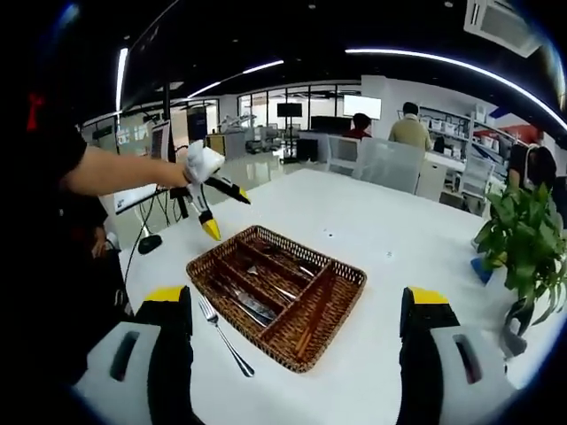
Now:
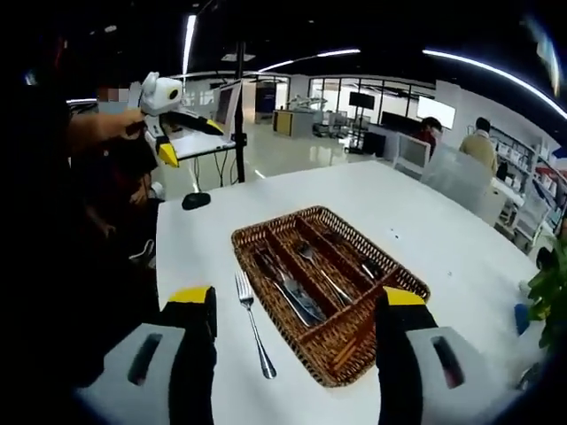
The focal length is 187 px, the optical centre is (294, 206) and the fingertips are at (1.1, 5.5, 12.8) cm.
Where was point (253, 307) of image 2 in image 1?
[219, 323]
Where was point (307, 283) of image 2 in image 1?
[255, 293]
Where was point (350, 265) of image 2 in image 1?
[287, 269]
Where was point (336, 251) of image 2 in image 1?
[274, 261]
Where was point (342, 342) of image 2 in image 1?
[298, 333]
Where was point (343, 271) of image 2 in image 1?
[284, 276]
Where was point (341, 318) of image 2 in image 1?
[290, 314]
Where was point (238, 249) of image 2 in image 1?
[194, 278]
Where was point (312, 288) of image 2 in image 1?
[260, 295]
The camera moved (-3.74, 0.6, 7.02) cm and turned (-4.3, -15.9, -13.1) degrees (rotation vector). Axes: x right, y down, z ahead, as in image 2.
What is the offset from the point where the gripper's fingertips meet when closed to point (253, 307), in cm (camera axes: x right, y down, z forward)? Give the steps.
Same point in image 1: (219, 323)
Lens distortion: too large to triangulate
Depth by eye ≈ 28.8 cm
Right of the camera ≈ -7.2 cm
Down from the camera ≈ 17.7 cm
From the fingertips = (right, down, depth) - fingertips = (-7.2, 17.7, 28.8) - (1.1, 5.5, 12.8) = (-8.3, 12.2, 16.0) cm
Between the fingers? no
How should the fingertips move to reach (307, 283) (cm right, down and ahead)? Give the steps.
Same point in image 1: (255, 293)
Lens distortion: too large to triangulate
Depth by eye ≈ 30.8 cm
Right of the camera ≈ 2.4 cm
Down from the camera ≈ 13.6 cm
From the fingertips = (right, down, depth) - fingertips = (2.4, 13.6, 30.8) - (1.1, 5.5, 12.8) = (1.3, 8.1, 18.0) cm
Between the fingers? no
